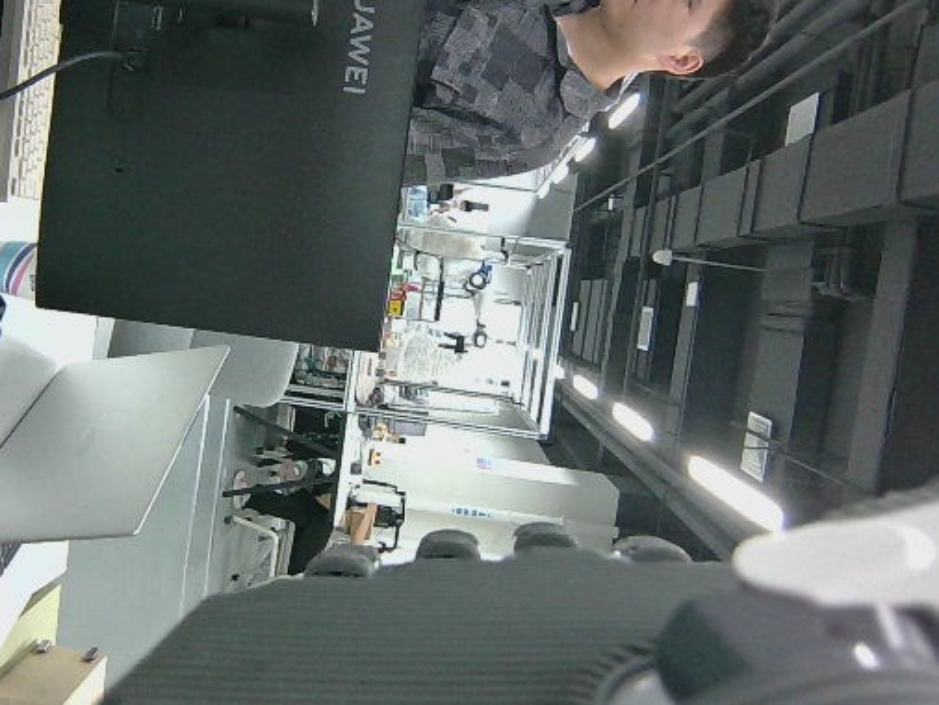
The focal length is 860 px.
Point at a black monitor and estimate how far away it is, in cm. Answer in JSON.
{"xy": [225, 167], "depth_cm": 75.0}
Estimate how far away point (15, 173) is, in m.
0.79
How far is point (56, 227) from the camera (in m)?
0.78
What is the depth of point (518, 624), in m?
0.10
